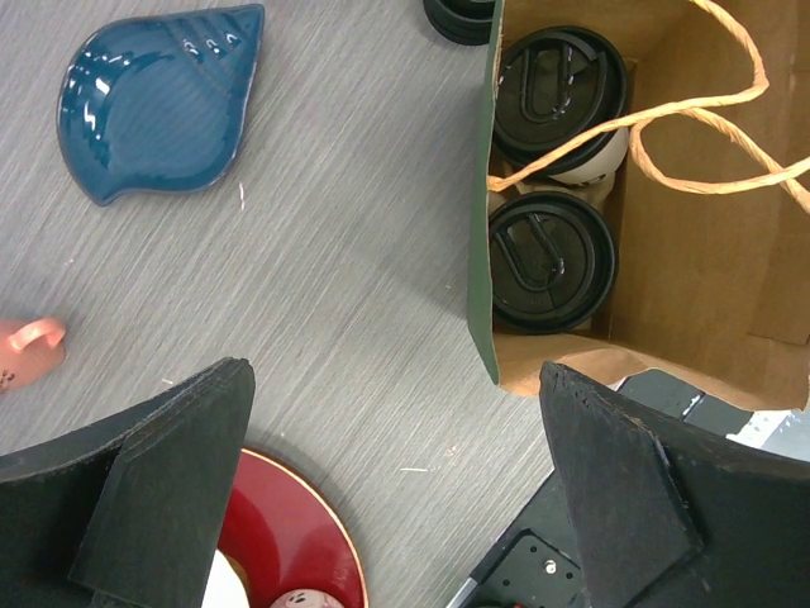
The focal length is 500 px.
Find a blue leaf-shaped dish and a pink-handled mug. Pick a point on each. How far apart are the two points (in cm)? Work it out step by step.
Blue leaf-shaped dish: at (156, 89), depth ≈ 43.1 cm
Pink-handled mug: at (32, 351), depth ≈ 41.3 cm
Difference across the image ≈ 24.7 cm
Depth difference = 43.1 − 41.3 = 1.8 cm
Distance = √(difference across the image² + depth difference²) = √(24.7² + 1.8²) = 24.8 cm
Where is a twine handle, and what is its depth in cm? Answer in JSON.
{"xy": [761, 81], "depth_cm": 16.2}
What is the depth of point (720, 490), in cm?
6.5
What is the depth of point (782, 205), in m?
0.208
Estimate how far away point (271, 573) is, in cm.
46.2
